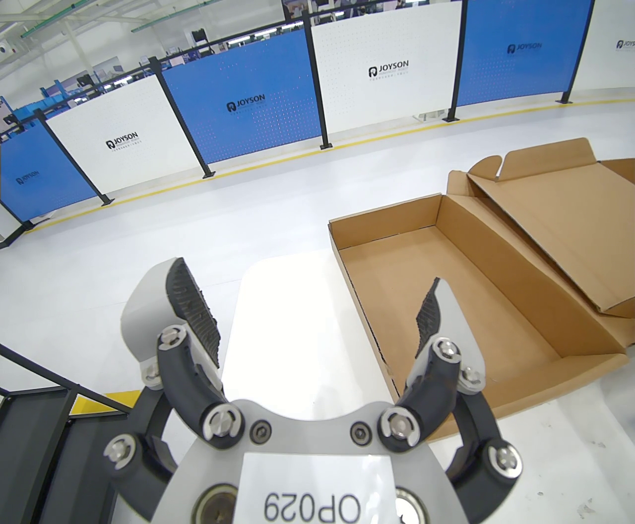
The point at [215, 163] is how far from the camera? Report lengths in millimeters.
2644
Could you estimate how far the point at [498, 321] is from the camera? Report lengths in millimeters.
300
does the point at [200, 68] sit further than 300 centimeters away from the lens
no
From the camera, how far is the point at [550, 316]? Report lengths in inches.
10.3
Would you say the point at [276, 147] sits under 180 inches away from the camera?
yes
